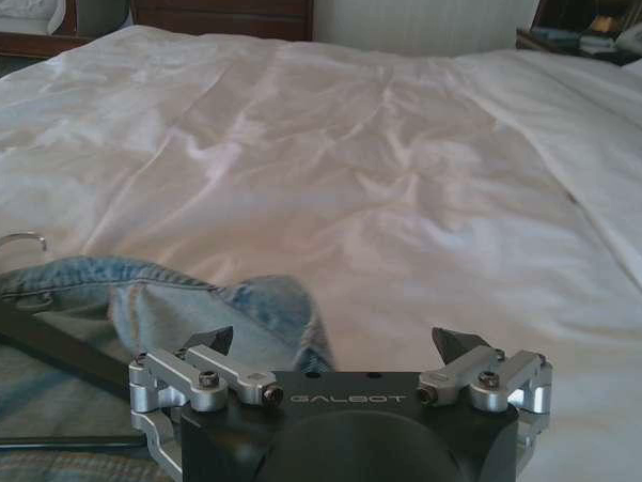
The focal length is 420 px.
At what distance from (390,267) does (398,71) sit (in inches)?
35.80

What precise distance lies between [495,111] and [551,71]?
0.830 ft

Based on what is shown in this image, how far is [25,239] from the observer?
1.464 ft

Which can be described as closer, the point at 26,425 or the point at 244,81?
the point at 26,425

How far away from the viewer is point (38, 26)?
2.447m

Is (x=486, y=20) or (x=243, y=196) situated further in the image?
(x=486, y=20)

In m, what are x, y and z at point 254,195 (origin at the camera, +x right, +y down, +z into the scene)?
(-0.086, -0.060, 0.538)

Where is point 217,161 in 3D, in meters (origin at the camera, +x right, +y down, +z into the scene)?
(-0.148, -0.113, 0.594)

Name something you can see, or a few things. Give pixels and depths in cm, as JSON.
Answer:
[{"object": "collar", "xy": [169, 290], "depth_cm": 33.1}]

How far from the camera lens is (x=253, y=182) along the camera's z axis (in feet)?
1.816

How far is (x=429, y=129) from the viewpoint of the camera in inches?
31.00

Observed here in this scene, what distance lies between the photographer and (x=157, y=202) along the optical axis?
509mm

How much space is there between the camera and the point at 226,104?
2.680 feet

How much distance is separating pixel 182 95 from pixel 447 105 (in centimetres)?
56.9

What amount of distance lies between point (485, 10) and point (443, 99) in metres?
2.563

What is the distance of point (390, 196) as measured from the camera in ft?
1.892

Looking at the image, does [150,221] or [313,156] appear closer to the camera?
[150,221]

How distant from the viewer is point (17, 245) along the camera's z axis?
1.444ft
